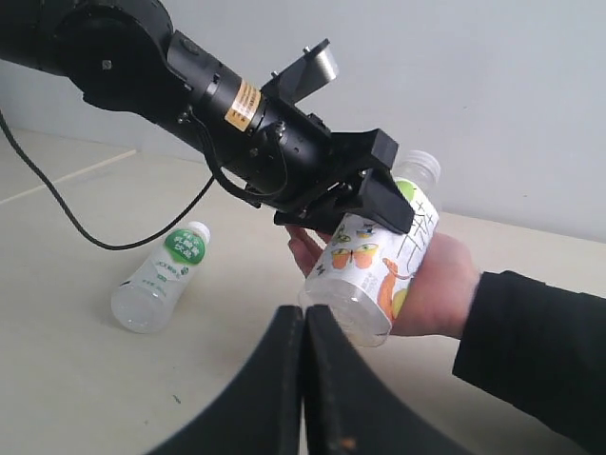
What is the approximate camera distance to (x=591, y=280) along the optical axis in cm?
57.8

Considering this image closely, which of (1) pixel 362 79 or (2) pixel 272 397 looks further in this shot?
(1) pixel 362 79

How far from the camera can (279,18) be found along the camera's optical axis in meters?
0.754

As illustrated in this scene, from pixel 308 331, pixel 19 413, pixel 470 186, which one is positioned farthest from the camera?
pixel 470 186

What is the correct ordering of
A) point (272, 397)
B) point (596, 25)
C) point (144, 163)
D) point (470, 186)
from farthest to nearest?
point (144, 163), point (470, 186), point (596, 25), point (272, 397)

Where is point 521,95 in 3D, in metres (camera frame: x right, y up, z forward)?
(0.294, 0.178, 0.632)

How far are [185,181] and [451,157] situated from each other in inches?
20.00

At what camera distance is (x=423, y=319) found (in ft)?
1.119

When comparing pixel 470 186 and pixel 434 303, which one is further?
pixel 470 186

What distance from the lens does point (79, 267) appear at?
2.176ft

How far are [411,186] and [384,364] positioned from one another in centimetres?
21.0

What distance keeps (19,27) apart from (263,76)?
1.962 ft

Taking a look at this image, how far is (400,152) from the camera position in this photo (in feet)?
2.496

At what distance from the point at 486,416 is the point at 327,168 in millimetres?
267

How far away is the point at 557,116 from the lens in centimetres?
62.2

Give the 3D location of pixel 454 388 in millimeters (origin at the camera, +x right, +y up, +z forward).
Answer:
(140, -149, 443)

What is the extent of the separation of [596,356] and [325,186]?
193 mm

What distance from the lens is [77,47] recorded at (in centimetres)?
25.8

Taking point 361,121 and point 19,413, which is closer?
point 19,413

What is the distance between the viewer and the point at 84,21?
0.828 feet

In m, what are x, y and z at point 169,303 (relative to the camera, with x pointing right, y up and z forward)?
(-0.147, -0.083, 0.521)

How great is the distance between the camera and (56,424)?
0.429 meters
